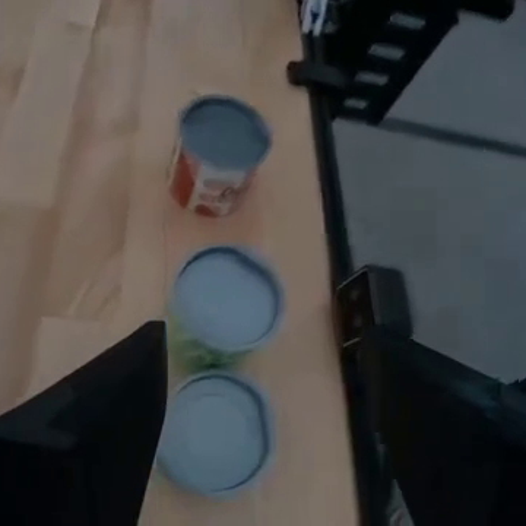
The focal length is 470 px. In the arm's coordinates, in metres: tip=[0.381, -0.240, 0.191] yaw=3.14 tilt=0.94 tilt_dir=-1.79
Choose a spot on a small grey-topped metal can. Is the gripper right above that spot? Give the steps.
Small grey-topped metal can: at (228, 294)
Spot straight below the gripper: (164, 464)
Gap right in the picture ≈ 0.026 m
Gap up in the picture ≈ 0.087 m
Picture right, in the arm's axes = (cos(yaw), sin(yaw)) = (cos(3.14), sin(3.14)) = (-1.000, 0.002)
Picture up, in the arm's axes = (-sin(yaw), cos(yaw)) = (-0.002, -1.000)
Move = gap right * picture right + gap up * picture up = 0.026 * (-1.000, 0.002) + 0.087 * (-0.002, -1.000) = (-0.026, -0.087) m
New position = tip + move = (0.381, -0.240) + (-0.026, -0.087) = (0.355, -0.327) m
Length of the move = sqrt((-0.026)^2 + (-0.087)^2) = 0.091 m
Lined up (within 0.02 m)? 0.091 >= 0.02, so no
